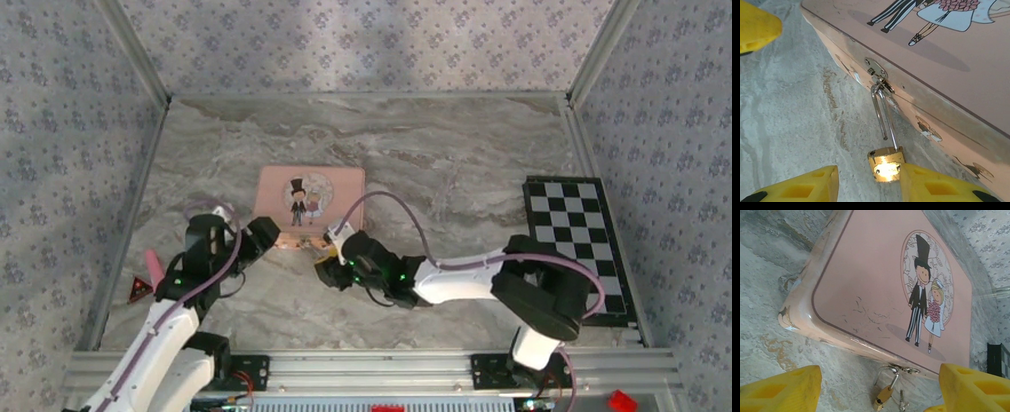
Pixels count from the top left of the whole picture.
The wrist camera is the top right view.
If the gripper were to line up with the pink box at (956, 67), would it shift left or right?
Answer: right
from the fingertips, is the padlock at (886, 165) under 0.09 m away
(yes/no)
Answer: Yes
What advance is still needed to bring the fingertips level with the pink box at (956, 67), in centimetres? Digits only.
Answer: 2.1
